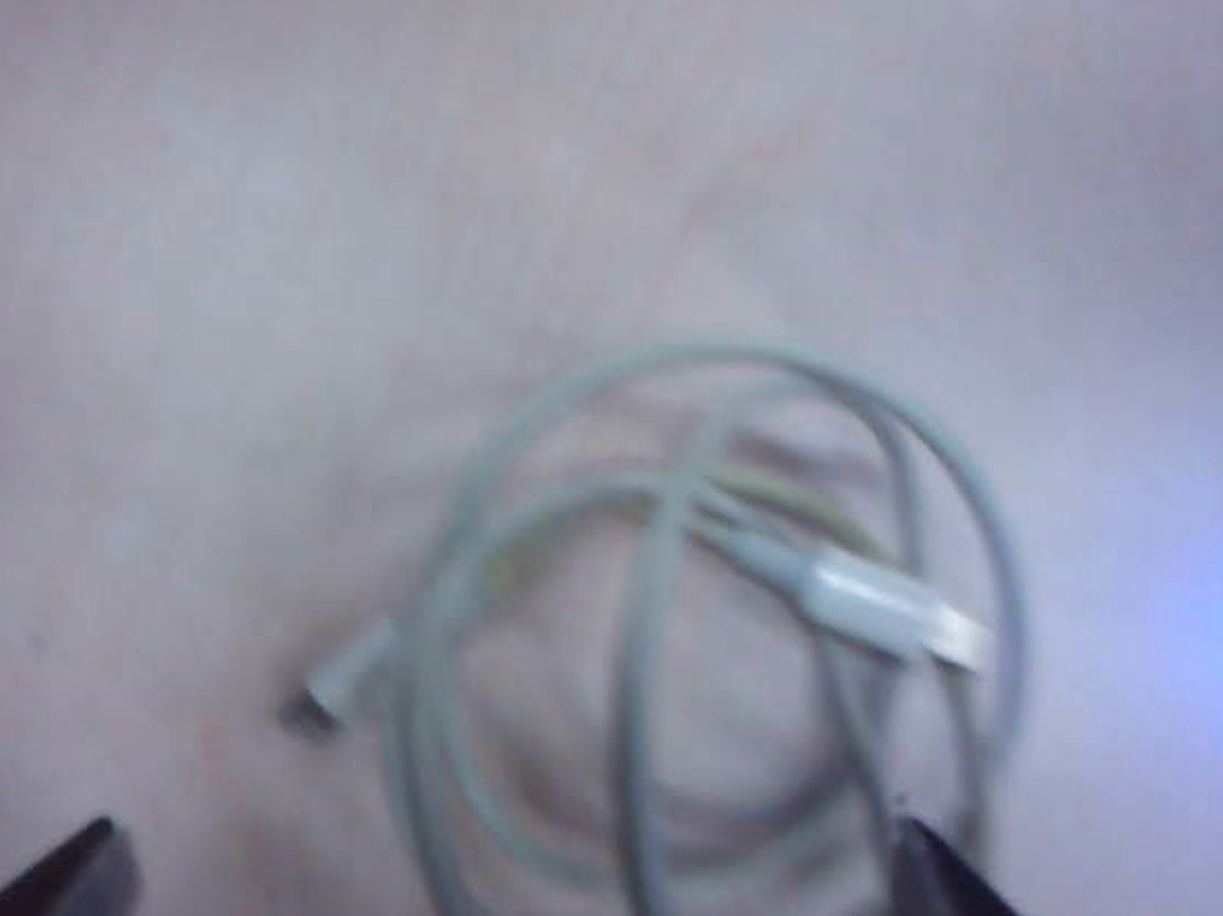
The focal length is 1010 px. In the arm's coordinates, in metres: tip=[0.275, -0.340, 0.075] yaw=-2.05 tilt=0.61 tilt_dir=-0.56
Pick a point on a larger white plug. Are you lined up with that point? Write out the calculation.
Larger white plug: pixel (886, 608)
Where the gripper would land, going straight down: (515, 748)
Error right in the picture ≈ 0.053 m
Error up in the picture ≈ 0.021 m
Picture right, in the arm's axes = (cos(yaw), sin(yaw)) = (cos(-2.05), sin(-2.05)) = (-0.461, -0.887)
Picture up, in the arm's axes = (-sin(yaw), cos(yaw)) = (0.887, -0.461)
Move = error right × picture right + error up × picture up = 0.053 × (-0.461, -0.887) + 0.021 × (0.887, -0.461) = (-0.006, -0.057) m
Target = tip + move = (0.275, -0.340) + (-0.006, -0.057) = (0.269, -0.397) m
Distance to move = √((-0.006)² + (-0.057)²) = 0.057 m
Lined up (within 0.02 m)? 0.057 ≥ 0.02, so no
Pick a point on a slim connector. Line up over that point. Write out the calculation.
Slim connector: pixel (330, 694)
Where the gripper would land, going straight down: (515, 748)
Error right in the picture ≈ -0.025 m
Error up in the picture ≈ 0.007 m
Picture right, in the arm's axes = (cos(yaw), sin(yaw)) = (cos(-2.05), sin(-2.05)) = (-0.461, -0.887)
Picture up, in the arm's axes = (-sin(yaw), cos(yaw)) = (0.887, -0.461)
Move = error right × picture right + error up × picture up = -0.025 × (-0.461, -0.887) + 0.007 × (0.887, -0.461) = (0.018, 0.019) m
Target = tip + move = (0.275, -0.340) + (0.018, 0.019) = (0.293, -0.321) m
Distance to move = √(0.018² + 0.019²) = 0.026 m
Lined up to begin with (within 0.02 m)? 0.026 ≥ 0.02, so no
